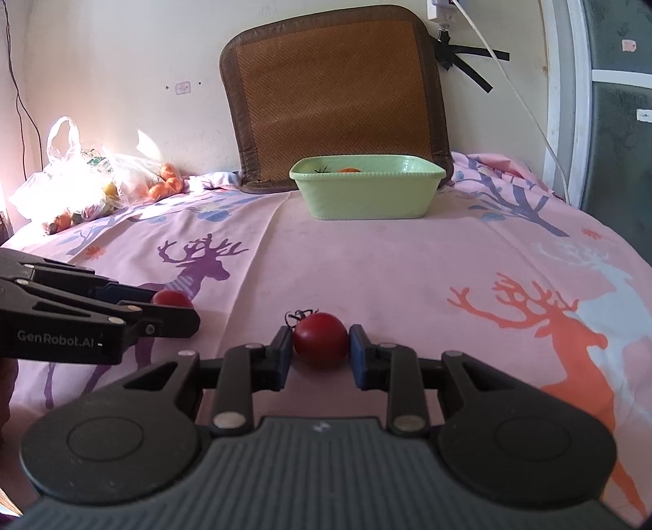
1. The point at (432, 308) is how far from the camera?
Somewhere near 17.9 centimeters.
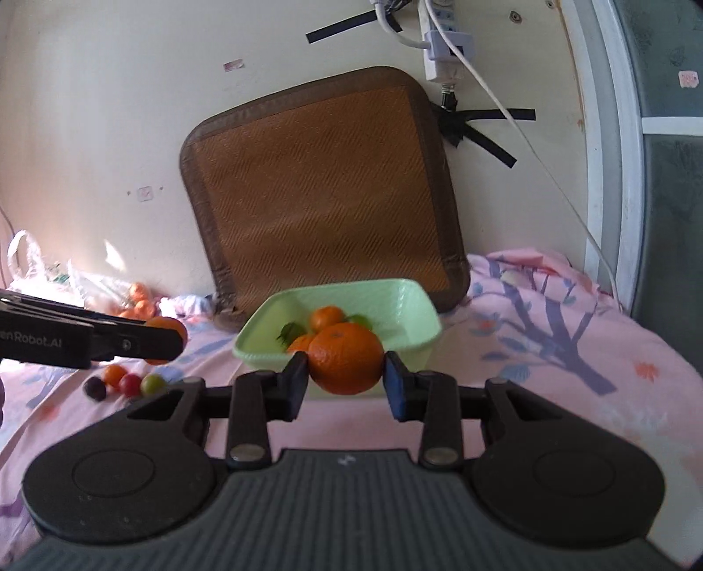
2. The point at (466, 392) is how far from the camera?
Somewhere near 8.5 centimeters.
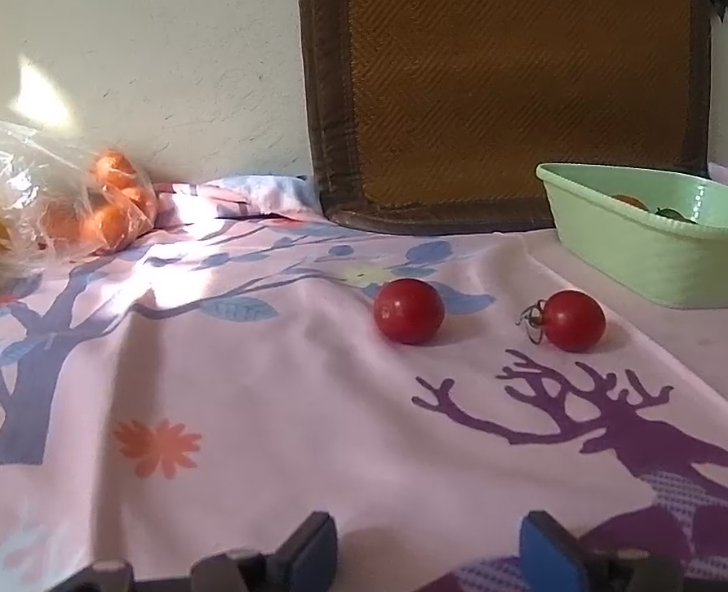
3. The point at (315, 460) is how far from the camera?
Somewhere near 19.0 centimeters.
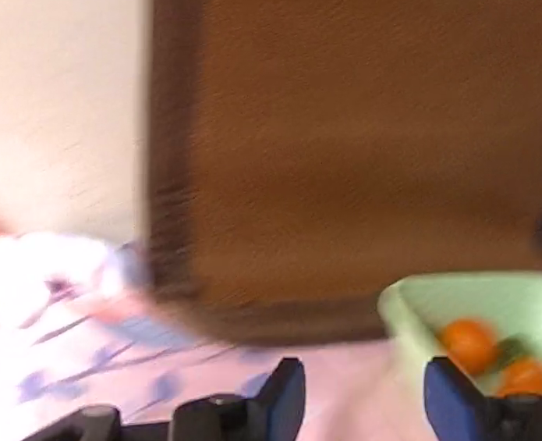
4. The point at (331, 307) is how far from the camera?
Somewhere near 40.7 centimeters.
